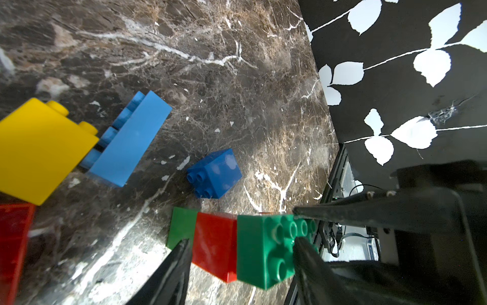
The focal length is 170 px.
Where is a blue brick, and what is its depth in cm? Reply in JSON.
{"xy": [215, 174], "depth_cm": 15.7}
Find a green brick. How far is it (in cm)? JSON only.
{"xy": [266, 234], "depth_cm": 9.0}
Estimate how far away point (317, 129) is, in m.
0.476
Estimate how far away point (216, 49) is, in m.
0.228
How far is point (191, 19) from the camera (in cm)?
20.4
